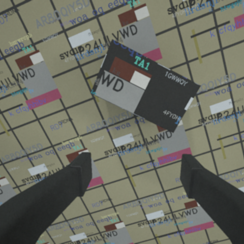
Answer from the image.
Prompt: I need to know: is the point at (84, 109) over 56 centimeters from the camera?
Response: No.

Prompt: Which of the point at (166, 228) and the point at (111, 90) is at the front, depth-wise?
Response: The point at (111, 90).

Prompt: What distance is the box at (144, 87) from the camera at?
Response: 18.6 centimeters.

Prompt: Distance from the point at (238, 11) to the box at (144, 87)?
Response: 18.3 centimeters.

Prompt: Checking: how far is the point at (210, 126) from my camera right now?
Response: 25.8 centimeters.

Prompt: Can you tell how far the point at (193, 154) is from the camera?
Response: 27.5 centimeters.

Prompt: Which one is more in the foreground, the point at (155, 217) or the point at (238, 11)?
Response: The point at (238, 11).

